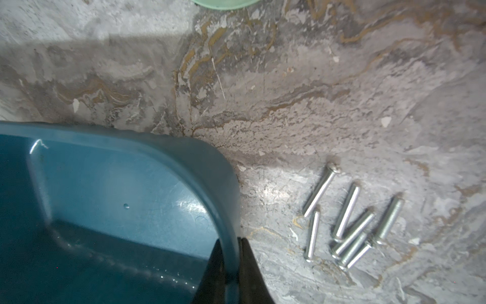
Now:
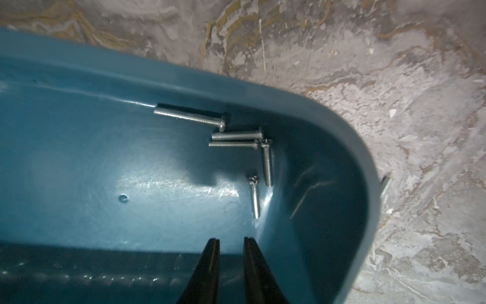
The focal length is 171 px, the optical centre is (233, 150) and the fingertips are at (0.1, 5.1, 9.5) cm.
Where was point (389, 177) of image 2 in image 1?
[399, 199]
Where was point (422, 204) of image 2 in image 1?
[476, 238]
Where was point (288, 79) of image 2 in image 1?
[247, 103]
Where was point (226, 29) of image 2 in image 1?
[188, 72]
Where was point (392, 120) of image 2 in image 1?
[387, 130]
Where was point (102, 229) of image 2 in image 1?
[116, 227]
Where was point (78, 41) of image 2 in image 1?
[104, 101]
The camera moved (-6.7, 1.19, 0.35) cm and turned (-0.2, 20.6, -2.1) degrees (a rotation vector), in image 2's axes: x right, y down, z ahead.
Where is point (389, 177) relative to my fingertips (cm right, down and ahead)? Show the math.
In image 1: (399, 199)
Lens distortion: small
Without the rotation = (399, 199) rotated by (0.2, -20.6, 2.1) degrees = (306, 192)
Shift in x = 306 - 389 = -83 px
Pixels from centre = 306 - 233 = 73 px
Depth = (focal length * move right - pixels from centre * move ahead) / shift = (171 * (-6.7) - 73 * 0.35) / (-83) = (-1145.7 - 25.55) / (-83) = -1171.25 / (-83) = 14.1 cm
Right of the camera = (x - centre x) * depth / focal length = (389 - 233) * 14.1 / 171 = 12.9 cm
Down from the camera = (y - centre y) * depth / focal length = (177 - 150) * 14.1 / 171 = 2.2 cm
From the fingertips = (right, down, depth) - fingertips = (12.9, 2.2, 14.1) - (0.1, 5.1, 9.5) = (12.8, -2.9, 4.6) cm
If I closed now, would that point be between the fingertips? no
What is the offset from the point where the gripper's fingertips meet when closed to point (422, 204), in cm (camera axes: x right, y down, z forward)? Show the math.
In image 1: (476, 238)
Lens distortion: small
Without the rotation = (476, 238) rotated by (0.2, -20.6, 2.1) degrees = (347, 216)
Shift in x = 347 - 422 = -75 px
Pixels from centre = 347 - 233 = 114 px
Depth = (focal length * move right - pixels from centre * move ahead) / shift = (171 * (-6.7) - 114 * 0.35) / (-75) = (-1145.7 - 39.9) / (-75) = -1185.6 / (-75) = 15.8 cm
Right of the camera ≈ 17.6 cm
Down from the camera ≈ 4.7 cm
From the fingertips = (right, down, depth) - fingertips = (17.6, 4.7, 15.8) - (0.1, 5.1, 9.5) = (17.5, -0.4, 6.3) cm
If I closed now, would that point be between the fingertips? no
